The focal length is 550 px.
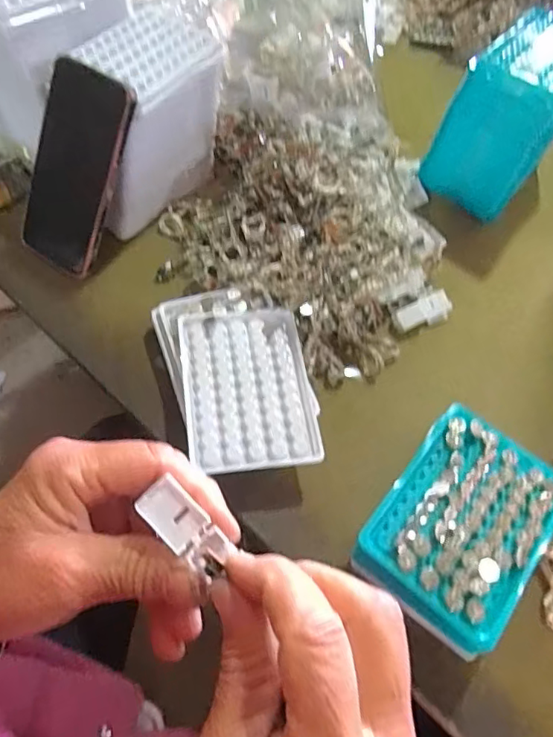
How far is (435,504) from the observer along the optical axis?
37.3 centimetres

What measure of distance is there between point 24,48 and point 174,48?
12.3 cm

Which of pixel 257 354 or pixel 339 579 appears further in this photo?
pixel 257 354

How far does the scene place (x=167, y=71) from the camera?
16.98 inches

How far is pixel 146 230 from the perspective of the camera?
0.509 m

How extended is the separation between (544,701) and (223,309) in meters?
0.341

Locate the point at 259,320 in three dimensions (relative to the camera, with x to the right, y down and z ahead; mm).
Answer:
(-15, -41, 441)

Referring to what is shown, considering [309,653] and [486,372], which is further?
[486,372]

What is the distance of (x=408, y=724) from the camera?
0.192m

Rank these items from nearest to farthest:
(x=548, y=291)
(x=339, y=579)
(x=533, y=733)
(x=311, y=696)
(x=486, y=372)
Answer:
1. (x=311, y=696)
2. (x=339, y=579)
3. (x=533, y=733)
4. (x=486, y=372)
5. (x=548, y=291)

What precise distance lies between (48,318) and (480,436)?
35.4cm

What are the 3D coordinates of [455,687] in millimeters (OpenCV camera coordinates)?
(111, 200, 365)

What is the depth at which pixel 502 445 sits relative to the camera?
399mm

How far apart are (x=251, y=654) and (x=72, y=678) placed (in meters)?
0.276

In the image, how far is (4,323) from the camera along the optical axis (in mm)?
1191

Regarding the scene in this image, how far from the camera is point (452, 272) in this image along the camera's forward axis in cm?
53.0

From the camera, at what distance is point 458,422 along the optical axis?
1.319ft

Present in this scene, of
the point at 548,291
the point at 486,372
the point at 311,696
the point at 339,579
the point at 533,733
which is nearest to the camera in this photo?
the point at 311,696

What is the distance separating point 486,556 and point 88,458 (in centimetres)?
25.9

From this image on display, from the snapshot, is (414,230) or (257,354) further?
(414,230)

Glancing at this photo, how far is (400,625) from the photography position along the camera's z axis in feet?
0.679

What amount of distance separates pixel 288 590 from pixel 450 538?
0.653ft

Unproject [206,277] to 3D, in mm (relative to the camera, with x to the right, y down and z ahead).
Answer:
(-63, -81, 474)
